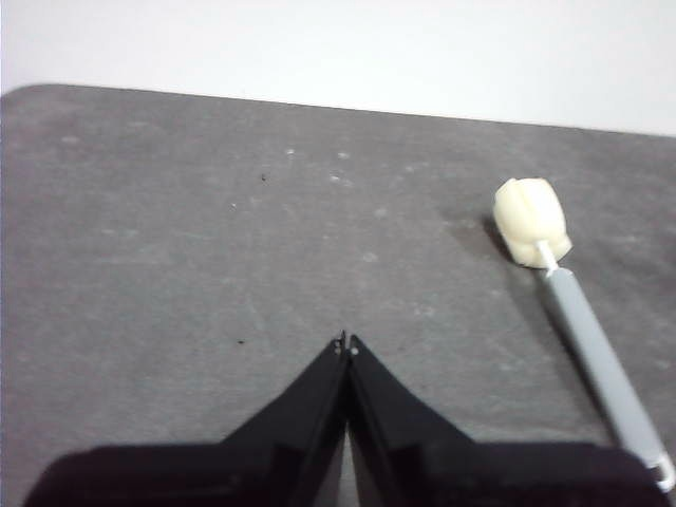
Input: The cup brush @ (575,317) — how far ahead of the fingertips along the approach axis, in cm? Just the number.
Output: 17.4
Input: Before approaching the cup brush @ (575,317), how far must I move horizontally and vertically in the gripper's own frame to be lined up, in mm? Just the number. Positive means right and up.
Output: (154, -82)
